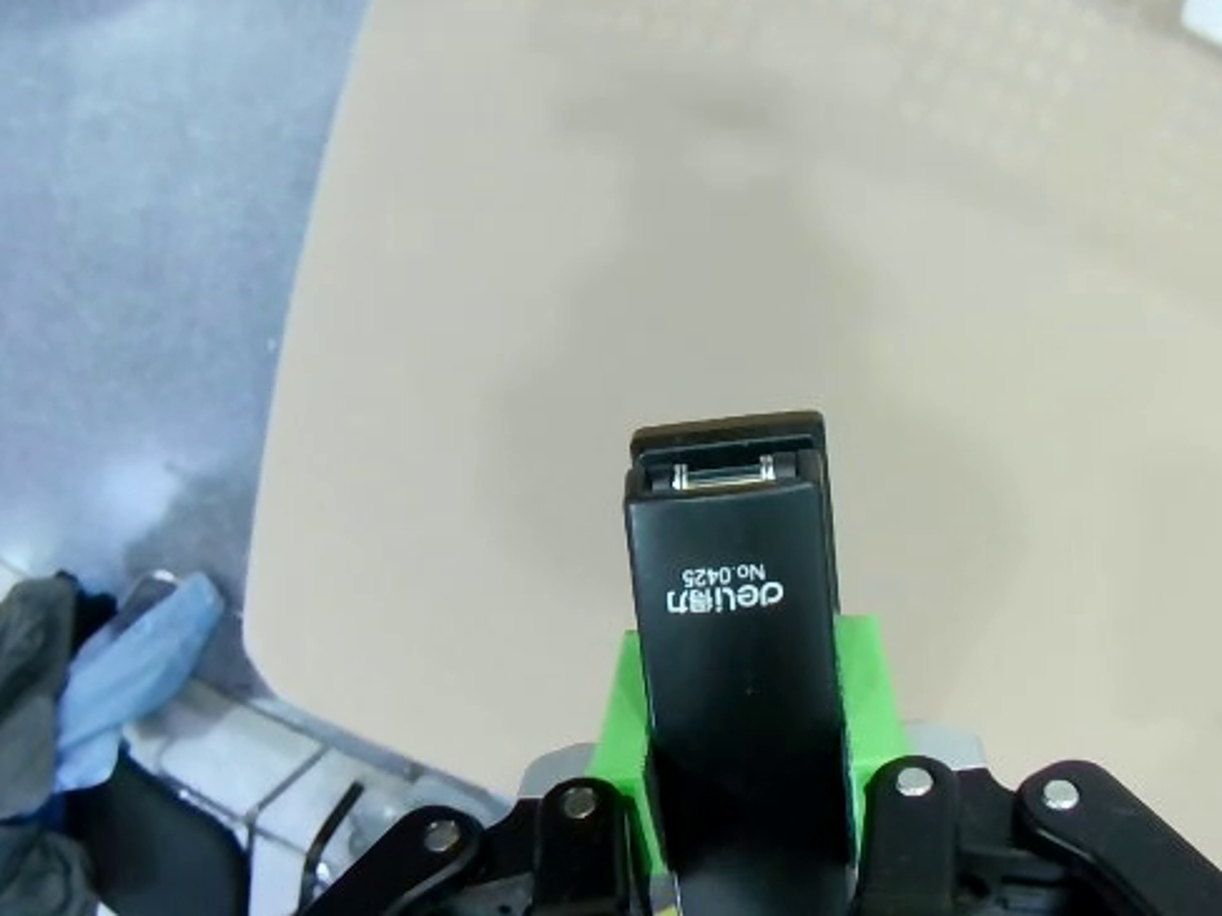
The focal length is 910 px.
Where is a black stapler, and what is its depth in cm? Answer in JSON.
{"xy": [733, 616], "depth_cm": 12.2}
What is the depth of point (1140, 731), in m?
0.375
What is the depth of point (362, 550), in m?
0.401
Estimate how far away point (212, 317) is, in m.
1.397
